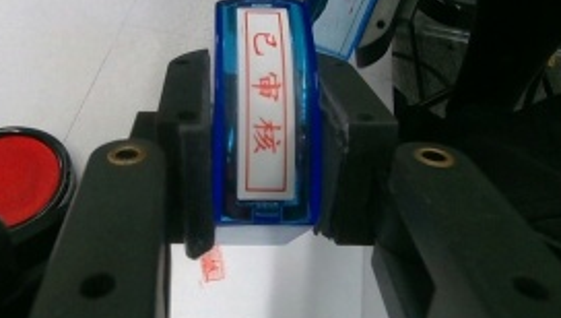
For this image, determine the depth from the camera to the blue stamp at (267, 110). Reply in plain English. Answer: It's 10.1 cm away.
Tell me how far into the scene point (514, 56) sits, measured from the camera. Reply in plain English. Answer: Approximately 42.0 cm.
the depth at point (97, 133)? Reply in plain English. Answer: Somewhere near 26.0 cm.
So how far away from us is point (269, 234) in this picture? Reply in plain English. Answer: Approximately 10.8 cm.
